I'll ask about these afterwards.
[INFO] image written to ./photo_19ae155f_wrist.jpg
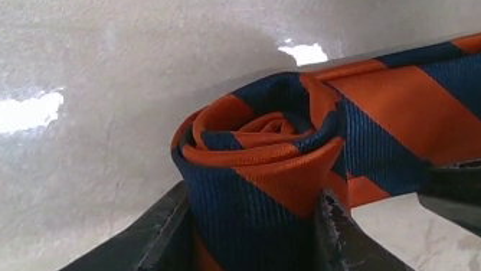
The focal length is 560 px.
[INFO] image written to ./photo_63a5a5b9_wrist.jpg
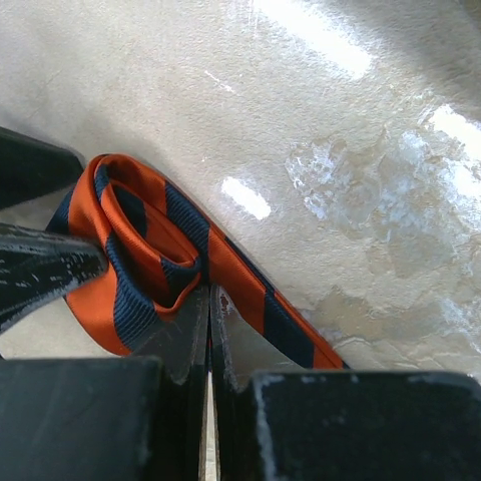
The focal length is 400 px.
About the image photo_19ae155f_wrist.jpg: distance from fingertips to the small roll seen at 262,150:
1.2 inches.
